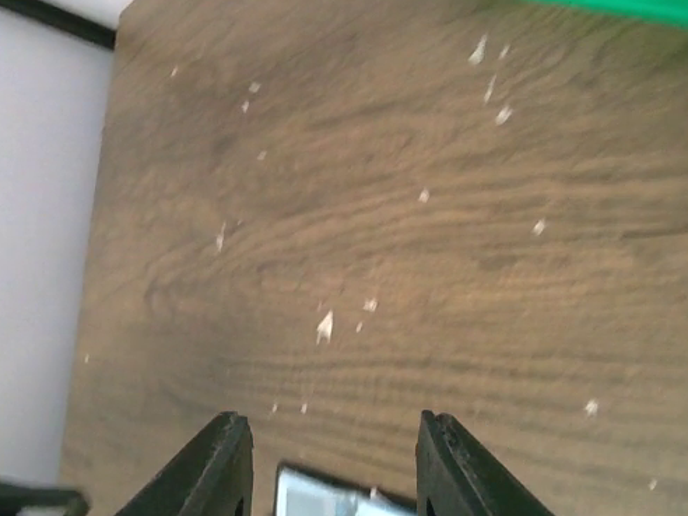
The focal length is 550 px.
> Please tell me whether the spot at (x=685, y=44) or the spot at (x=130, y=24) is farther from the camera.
The spot at (x=130, y=24).
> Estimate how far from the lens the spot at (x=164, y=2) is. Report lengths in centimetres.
66.8 cm.
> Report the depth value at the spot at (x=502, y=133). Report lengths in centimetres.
29.1 cm.
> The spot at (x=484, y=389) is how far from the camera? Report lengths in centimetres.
27.9 cm.
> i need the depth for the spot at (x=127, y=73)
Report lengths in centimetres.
72.3 cm.
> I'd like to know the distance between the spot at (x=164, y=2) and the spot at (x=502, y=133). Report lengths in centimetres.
55.1 cm.
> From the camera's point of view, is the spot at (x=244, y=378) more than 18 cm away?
Yes.
